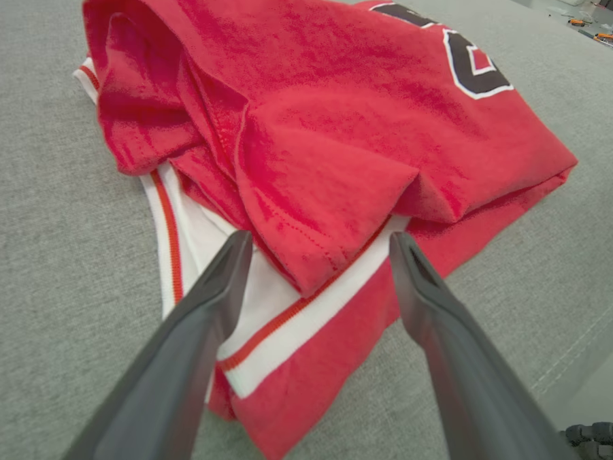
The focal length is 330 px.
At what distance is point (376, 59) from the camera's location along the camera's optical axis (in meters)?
0.158

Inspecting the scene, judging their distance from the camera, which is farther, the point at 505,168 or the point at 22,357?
the point at 505,168

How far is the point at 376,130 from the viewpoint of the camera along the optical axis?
14.7 centimetres

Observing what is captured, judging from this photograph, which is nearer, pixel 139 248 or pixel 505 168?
pixel 139 248

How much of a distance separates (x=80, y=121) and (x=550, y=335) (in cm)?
24.4

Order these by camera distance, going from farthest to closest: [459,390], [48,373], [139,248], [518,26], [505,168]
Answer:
[518,26]
[505,168]
[139,248]
[48,373]
[459,390]

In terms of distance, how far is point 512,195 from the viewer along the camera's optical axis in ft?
0.562

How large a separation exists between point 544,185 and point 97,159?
0.229 meters

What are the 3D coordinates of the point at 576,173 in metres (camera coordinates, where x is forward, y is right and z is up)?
(0.213, 0.180, 0.037)

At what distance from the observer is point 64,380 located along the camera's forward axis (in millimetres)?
101

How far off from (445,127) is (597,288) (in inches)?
4.76

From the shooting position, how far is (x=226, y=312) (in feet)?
0.269

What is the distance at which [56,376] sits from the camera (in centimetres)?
10.1

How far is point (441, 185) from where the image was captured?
0.145 meters

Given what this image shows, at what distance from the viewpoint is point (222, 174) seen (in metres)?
0.132

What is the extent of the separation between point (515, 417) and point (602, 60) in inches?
19.09

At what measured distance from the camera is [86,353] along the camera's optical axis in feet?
0.348

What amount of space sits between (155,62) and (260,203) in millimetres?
77

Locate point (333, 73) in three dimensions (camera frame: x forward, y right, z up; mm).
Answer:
(154, 13, 73)

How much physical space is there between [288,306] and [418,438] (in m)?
0.066

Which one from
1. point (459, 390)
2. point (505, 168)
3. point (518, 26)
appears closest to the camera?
point (459, 390)

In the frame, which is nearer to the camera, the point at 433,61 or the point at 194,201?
the point at 194,201

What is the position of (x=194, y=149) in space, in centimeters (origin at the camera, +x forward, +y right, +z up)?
(13.9, -4.7, 3.4)
